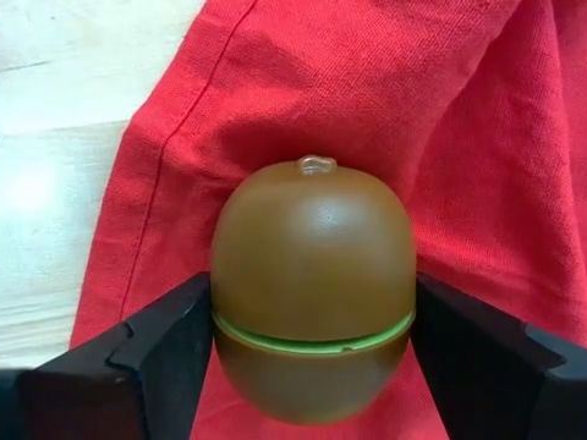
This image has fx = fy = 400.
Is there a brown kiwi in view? yes
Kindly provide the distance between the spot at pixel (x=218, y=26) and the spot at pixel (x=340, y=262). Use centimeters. Close to 7 centimetres.
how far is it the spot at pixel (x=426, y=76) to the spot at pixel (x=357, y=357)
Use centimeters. ~6 centimetres
